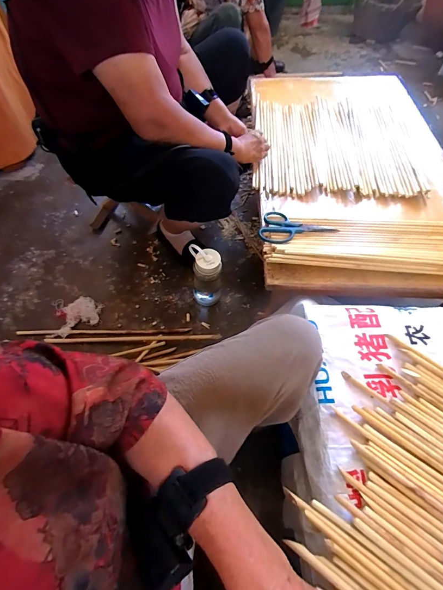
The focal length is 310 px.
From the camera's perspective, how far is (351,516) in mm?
430

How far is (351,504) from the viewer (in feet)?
1.41

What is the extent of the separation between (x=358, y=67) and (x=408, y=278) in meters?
1.43

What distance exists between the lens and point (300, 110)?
96.9 cm

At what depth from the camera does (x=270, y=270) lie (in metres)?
0.69

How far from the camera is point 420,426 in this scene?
0.48 metres

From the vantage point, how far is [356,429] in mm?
480

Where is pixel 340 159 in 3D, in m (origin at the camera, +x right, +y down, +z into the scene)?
(0.323, -0.373, 0.850)

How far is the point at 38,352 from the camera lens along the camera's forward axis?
251mm

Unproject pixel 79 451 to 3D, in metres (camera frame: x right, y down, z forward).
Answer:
(-0.101, 0.110, 0.224)

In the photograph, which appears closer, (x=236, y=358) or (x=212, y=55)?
(x=236, y=358)

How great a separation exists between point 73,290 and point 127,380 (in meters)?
0.73

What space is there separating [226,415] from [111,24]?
0.67 meters

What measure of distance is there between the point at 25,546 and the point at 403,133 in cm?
113.2

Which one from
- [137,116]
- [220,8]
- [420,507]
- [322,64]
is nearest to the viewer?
[420,507]

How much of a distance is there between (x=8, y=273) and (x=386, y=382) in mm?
1042

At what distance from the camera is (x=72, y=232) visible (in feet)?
3.43

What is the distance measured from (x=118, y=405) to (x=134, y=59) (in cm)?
57.5

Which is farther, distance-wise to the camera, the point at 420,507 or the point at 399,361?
the point at 399,361

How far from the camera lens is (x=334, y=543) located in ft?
1.34

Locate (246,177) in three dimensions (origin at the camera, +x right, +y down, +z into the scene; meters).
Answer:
(0.092, -0.455, 1.175)

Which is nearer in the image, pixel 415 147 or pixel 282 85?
pixel 415 147

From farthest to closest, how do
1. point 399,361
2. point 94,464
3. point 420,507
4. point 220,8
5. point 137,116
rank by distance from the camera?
point 220,8 → point 137,116 → point 399,361 → point 420,507 → point 94,464
